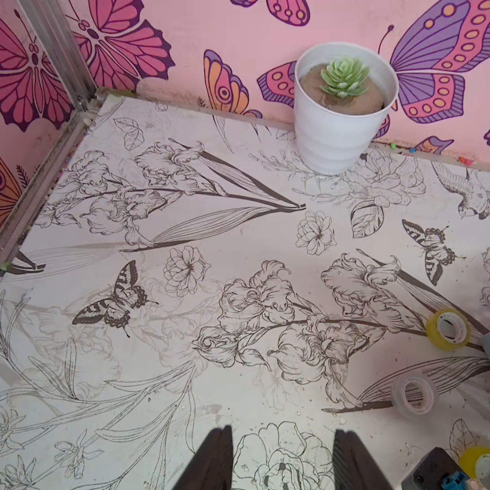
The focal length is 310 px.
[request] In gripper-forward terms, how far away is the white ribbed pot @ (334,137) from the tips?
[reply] 35.1 centimetres
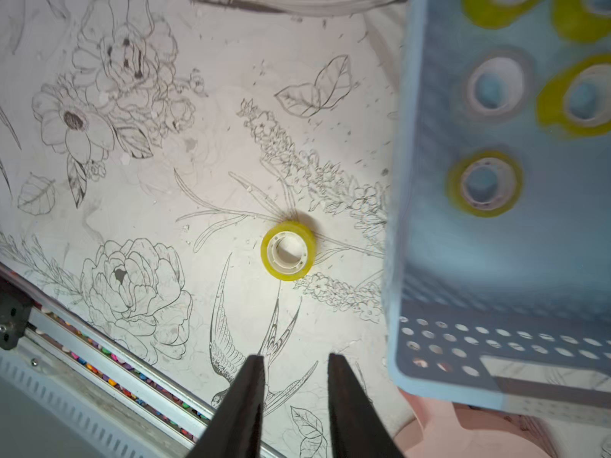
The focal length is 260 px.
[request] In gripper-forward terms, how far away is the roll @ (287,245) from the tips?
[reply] 14.5 centimetres
